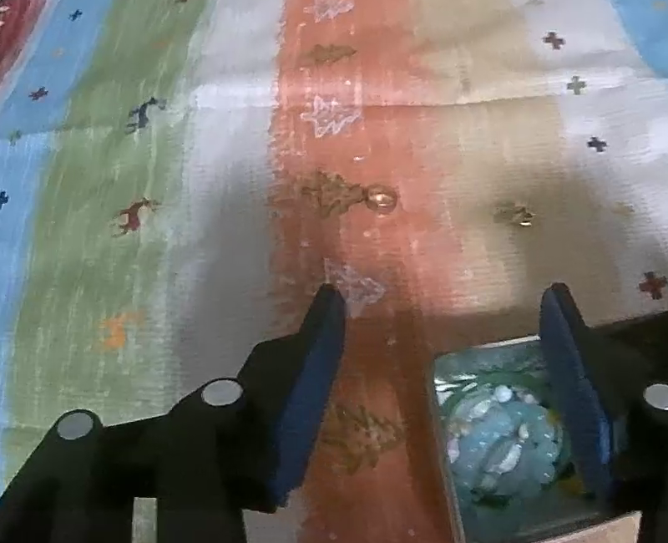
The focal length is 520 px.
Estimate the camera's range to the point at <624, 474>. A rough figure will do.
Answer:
around 7 centimetres
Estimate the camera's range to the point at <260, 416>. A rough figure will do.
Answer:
around 9 centimetres
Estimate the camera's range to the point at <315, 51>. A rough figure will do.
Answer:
around 38 centimetres
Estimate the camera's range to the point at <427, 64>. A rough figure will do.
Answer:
around 36 centimetres
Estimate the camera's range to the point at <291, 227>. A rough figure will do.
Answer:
around 31 centimetres
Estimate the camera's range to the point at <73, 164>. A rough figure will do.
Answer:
around 35 centimetres
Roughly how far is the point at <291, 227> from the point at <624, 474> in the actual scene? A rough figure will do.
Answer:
around 26 centimetres
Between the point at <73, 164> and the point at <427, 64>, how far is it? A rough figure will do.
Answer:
around 28 centimetres
